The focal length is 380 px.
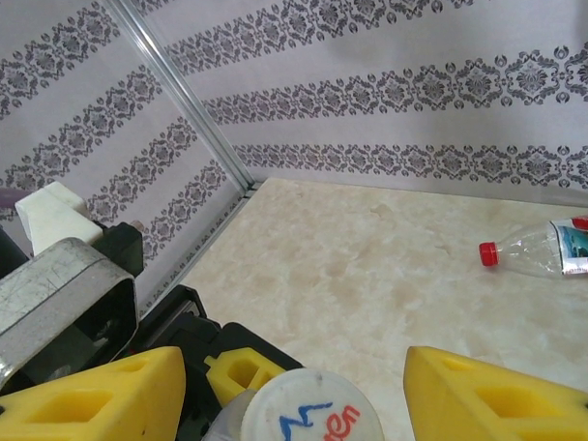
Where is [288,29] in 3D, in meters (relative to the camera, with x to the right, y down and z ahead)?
(-0.008, -0.296, 0.588)

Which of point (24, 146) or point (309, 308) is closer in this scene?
point (309, 308)

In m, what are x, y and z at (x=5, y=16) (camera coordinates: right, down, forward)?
(-0.492, -0.347, 0.641)

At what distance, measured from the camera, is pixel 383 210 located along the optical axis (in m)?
0.70

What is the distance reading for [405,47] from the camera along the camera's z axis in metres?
0.50

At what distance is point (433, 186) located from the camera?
66.4cm

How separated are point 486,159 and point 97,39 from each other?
746 millimetres

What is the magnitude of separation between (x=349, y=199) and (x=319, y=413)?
2.281 feet

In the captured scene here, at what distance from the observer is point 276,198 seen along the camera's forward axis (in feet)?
2.93

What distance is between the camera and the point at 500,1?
1.319 ft

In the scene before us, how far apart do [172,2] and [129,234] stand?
28.20 inches

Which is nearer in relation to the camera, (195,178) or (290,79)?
(290,79)

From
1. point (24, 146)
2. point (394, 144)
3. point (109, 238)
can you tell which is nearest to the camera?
point (109, 238)

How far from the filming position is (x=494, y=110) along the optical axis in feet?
1.63

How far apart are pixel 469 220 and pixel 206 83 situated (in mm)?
594

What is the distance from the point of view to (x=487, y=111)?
0.50 metres

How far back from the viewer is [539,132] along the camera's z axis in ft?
1.59

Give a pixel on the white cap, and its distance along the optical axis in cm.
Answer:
(311,415), 8.4 cm
